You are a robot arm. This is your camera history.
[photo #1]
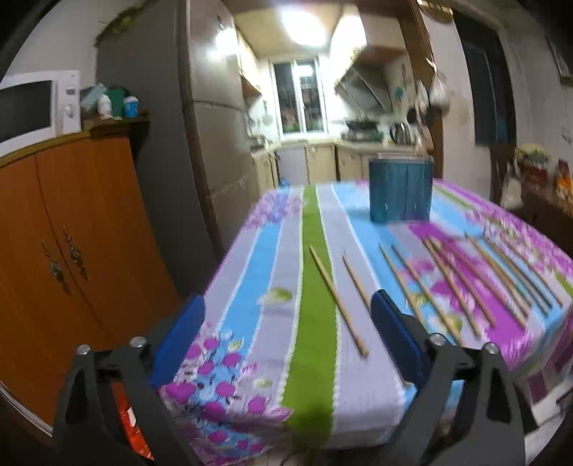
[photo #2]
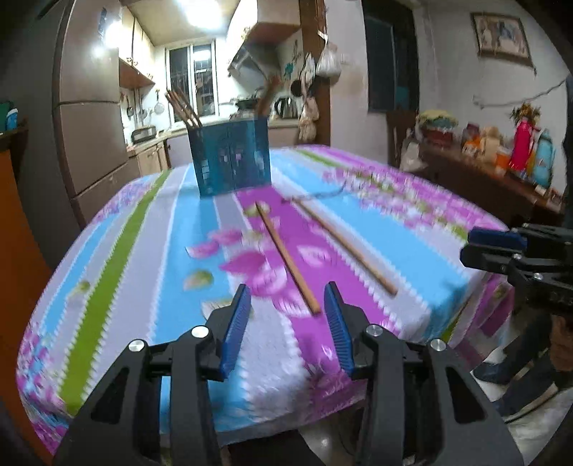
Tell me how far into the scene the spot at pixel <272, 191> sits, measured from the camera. 0.398 m.
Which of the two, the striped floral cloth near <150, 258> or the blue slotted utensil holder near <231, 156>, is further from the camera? The blue slotted utensil holder.
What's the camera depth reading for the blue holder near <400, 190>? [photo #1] 0.399 m.
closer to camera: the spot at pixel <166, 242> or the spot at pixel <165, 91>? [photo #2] The spot at pixel <166, 242>.
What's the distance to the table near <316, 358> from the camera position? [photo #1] 0.194 m.
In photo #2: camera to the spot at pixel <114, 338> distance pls 0.137 m.
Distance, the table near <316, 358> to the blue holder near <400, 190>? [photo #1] 0.360 m.
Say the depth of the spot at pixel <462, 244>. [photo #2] 0.226 m.
